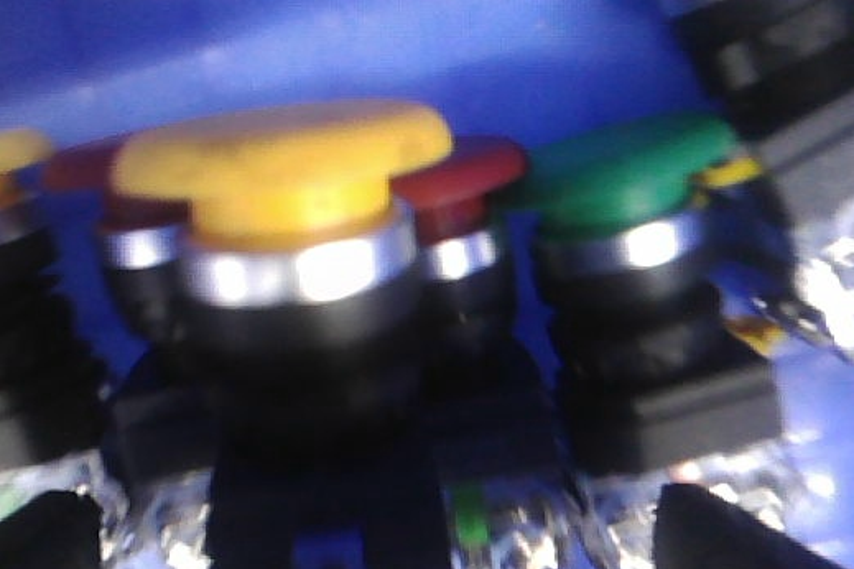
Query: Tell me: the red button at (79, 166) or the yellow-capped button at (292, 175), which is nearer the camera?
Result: The yellow-capped button
